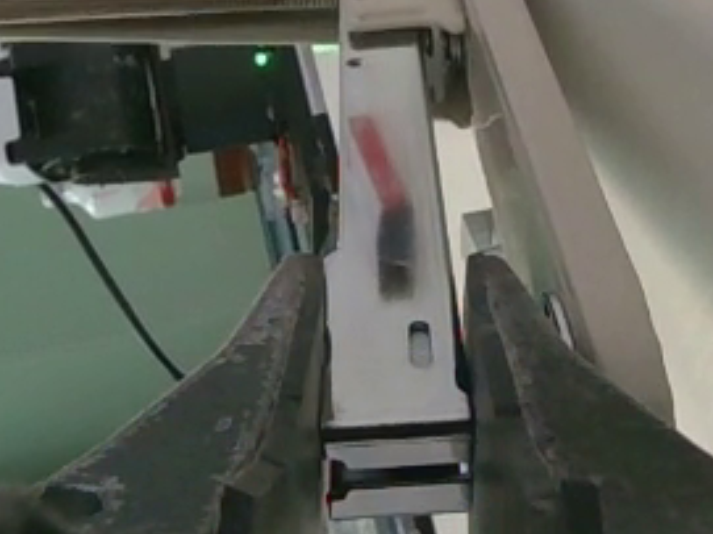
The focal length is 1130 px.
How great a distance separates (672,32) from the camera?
148 mm

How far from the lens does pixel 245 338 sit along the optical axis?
0.368ft

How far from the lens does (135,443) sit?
8.8 cm

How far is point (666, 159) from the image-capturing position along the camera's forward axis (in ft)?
0.524

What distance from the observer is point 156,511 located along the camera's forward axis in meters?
0.074

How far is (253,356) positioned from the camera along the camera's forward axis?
0.351 ft

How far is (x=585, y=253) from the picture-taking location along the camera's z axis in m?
0.148

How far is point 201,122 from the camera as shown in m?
0.626

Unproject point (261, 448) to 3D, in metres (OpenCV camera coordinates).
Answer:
(-0.007, 0.013, 0.087)

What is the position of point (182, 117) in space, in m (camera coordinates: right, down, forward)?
(-0.095, -0.084, 0.625)

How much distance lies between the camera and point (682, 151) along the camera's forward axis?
0.154 m
